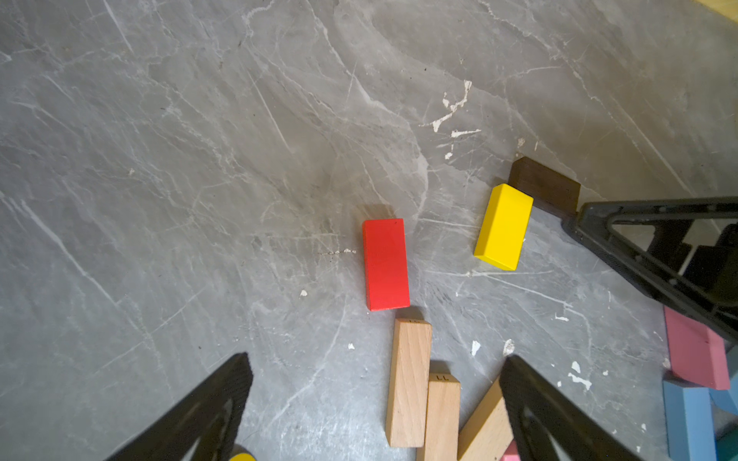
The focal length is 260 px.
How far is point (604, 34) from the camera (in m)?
0.279
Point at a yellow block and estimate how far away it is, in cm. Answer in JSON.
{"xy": [498, 250], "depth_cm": 20.3}
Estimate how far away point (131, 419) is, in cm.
15.8
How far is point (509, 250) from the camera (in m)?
0.205
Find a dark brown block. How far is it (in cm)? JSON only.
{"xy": [552, 189], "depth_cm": 22.0}
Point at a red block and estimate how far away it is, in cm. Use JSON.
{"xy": [385, 256], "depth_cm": 18.6}
